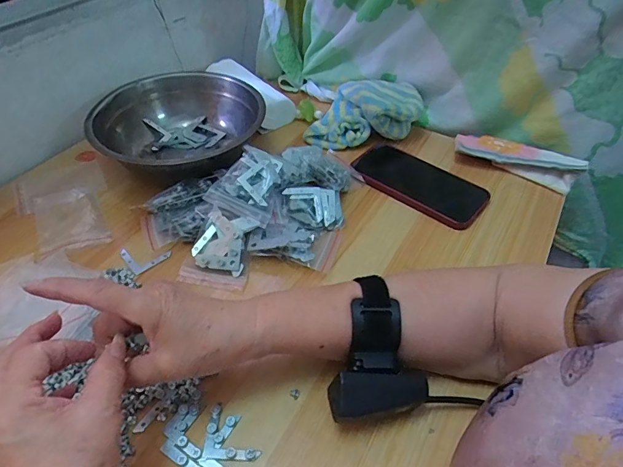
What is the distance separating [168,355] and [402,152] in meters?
0.397

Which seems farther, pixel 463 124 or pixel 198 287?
pixel 463 124

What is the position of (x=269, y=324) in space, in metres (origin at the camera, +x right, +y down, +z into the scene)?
(-0.030, 0.064, 0.297)

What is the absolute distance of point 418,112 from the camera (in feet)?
1.846

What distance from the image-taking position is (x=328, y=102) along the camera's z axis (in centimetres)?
66.1

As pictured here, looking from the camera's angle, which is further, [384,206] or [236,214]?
[384,206]

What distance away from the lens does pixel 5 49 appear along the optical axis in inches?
19.52

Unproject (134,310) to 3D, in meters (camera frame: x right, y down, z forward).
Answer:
(-0.115, 0.050, 0.273)

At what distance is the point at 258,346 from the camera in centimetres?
29.4

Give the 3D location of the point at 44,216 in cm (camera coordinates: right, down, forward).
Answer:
(-30.5, -1.9, 48.2)

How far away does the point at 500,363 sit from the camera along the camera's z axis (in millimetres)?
327

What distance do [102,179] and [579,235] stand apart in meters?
0.673

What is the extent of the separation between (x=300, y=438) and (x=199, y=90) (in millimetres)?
485

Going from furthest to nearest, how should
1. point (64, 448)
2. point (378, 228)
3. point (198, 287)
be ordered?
point (378, 228)
point (198, 287)
point (64, 448)

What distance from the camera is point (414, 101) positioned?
0.573 m

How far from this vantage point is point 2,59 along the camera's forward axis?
497 millimetres

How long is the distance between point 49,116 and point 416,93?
50.3 centimetres

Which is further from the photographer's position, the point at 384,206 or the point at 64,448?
the point at 384,206

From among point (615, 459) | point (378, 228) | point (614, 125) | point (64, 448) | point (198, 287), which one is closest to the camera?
point (615, 459)

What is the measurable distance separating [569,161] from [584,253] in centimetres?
19.9

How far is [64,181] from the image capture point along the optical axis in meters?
0.526

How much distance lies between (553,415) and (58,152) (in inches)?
25.73

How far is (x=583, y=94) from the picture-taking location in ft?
1.718
